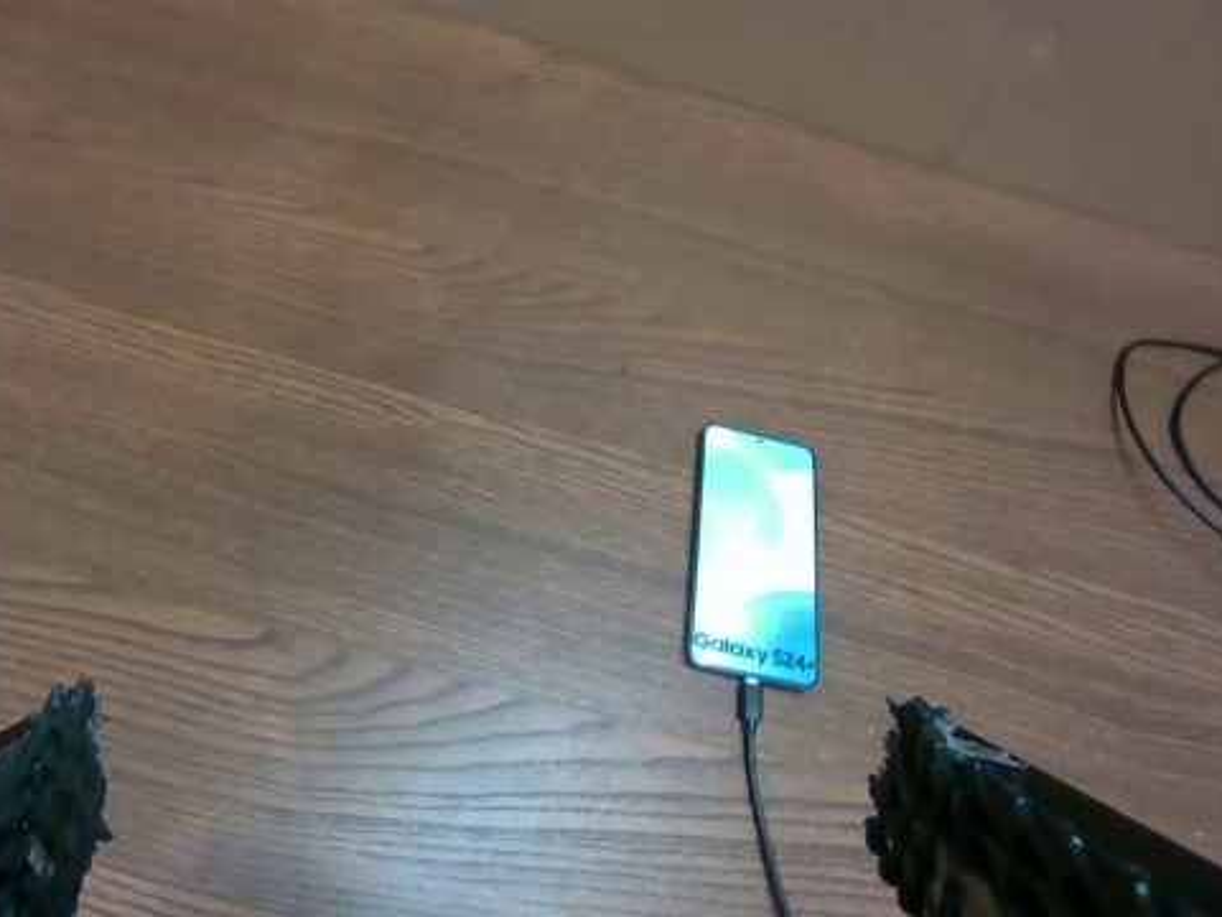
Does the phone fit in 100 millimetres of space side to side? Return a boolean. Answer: true
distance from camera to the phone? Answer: about 473 millimetres
